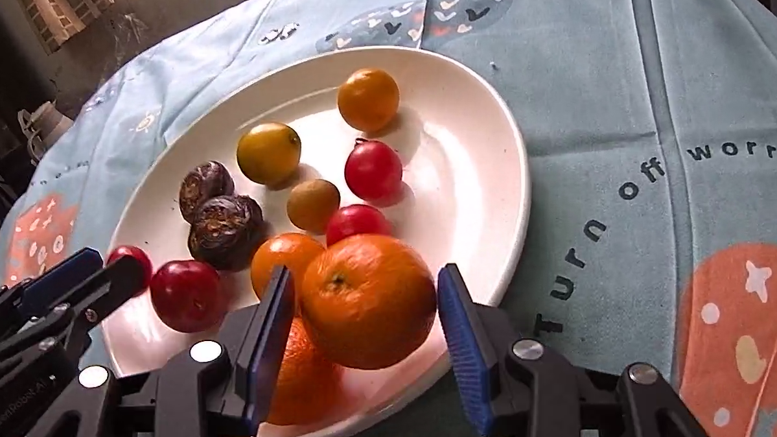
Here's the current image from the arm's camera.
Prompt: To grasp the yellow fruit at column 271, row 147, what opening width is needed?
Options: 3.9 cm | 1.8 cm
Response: 3.9 cm

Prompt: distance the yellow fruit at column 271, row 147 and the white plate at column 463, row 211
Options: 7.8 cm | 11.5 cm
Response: 11.5 cm

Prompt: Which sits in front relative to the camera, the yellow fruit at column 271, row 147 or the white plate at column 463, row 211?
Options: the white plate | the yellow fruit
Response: the white plate

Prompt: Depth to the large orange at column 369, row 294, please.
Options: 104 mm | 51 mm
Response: 104 mm

